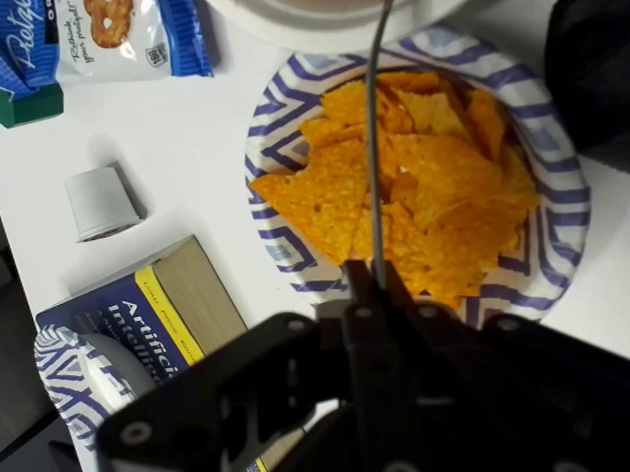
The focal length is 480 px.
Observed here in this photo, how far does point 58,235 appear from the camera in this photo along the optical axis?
0.453m

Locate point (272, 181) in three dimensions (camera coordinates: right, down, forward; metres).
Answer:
(-0.021, -0.026, 0.232)

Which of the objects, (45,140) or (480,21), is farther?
(45,140)

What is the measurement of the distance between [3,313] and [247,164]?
4.326 feet

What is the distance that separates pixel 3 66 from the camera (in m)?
0.288

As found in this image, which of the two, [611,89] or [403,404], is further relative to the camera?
[611,89]

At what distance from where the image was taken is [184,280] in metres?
0.324

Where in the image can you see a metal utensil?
(373, 151)

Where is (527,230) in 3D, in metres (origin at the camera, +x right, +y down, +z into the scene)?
(0.083, -0.002, 0.197)

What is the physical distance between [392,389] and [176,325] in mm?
256

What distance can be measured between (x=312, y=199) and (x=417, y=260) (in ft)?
0.187

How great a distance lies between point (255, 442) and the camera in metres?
0.107

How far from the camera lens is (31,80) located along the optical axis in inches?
11.44

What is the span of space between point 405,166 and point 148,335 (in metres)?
0.234

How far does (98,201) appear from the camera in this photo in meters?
0.335

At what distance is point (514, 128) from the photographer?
187mm

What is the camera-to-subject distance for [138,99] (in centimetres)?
31.4
